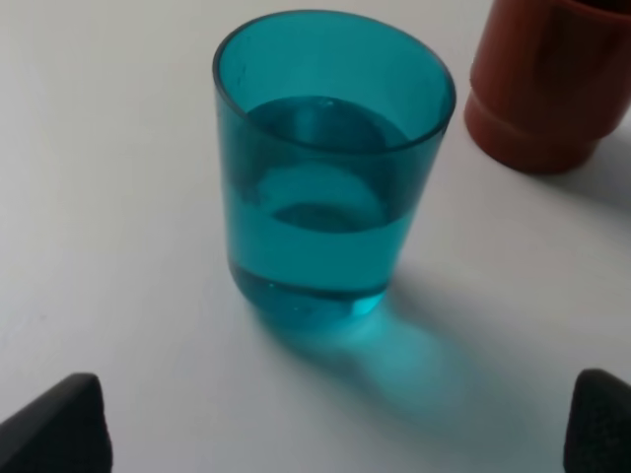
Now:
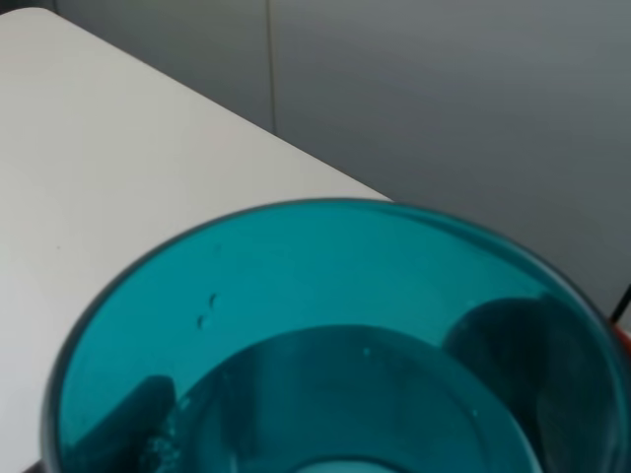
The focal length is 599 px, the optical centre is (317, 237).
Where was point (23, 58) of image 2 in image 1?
out of view
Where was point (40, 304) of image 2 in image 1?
out of view
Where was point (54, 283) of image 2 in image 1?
out of view
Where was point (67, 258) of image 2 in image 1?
out of view
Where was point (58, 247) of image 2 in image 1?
out of view
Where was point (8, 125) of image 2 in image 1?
out of view
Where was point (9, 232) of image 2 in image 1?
out of view
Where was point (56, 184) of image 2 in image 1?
out of view
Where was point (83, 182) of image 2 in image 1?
out of view
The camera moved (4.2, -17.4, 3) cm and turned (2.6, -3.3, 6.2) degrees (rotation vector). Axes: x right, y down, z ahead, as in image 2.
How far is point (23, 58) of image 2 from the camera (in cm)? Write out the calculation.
In image 1: out of view, so can't triangulate
Estimated depth ~ 55.5 cm
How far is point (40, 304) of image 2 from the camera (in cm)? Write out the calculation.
In image 1: out of view, so can't triangulate
Estimated depth ~ 37.3 cm
